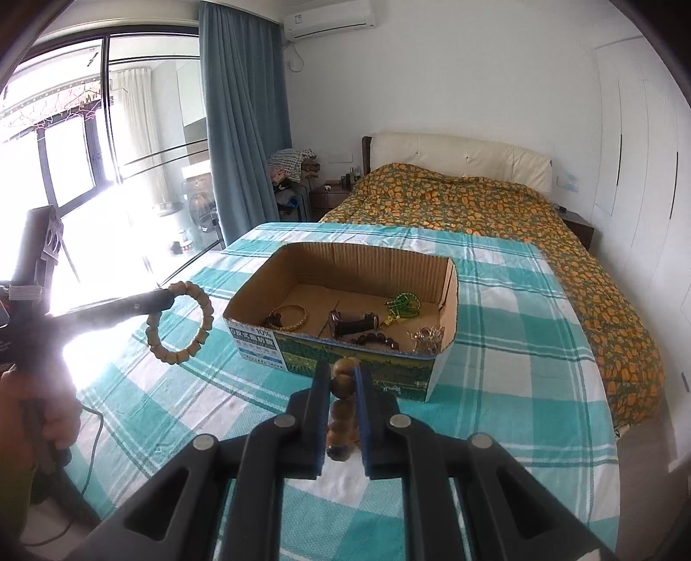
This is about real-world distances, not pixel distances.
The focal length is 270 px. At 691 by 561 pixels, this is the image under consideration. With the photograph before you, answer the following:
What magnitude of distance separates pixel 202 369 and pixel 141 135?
3.220m

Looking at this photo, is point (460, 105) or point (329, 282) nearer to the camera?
point (329, 282)

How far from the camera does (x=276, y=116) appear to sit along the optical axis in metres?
2.096

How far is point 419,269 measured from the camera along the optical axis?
15.96 inches

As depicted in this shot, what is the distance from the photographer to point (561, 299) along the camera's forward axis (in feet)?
1.302

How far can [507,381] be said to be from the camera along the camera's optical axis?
29.0cm

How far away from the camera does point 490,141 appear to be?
173.2 cm

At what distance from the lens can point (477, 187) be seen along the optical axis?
175.5 cm

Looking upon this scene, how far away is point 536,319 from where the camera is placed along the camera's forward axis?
0.369m

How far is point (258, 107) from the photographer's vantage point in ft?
5.960

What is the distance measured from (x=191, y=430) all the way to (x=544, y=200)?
249.7 cm

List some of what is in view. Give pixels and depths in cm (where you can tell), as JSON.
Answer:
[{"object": "box", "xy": [448, 303]}, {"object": "thin gold bangle", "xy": [292, 317]}, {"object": "orange patterned cover", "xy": [497, 203], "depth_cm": 165.1}, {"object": "brown round-bead bracelet", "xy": [343, 406]}]

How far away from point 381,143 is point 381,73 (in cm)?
72.2

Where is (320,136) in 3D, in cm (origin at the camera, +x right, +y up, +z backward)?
(-20.1, 160.4, -227.7)

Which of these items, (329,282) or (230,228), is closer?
(329,282)

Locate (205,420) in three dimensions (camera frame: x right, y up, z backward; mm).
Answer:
(-175, -159, -286)

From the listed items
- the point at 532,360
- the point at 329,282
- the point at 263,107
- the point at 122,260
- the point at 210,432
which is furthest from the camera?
the point at 263,107

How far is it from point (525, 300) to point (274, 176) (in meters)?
2.123
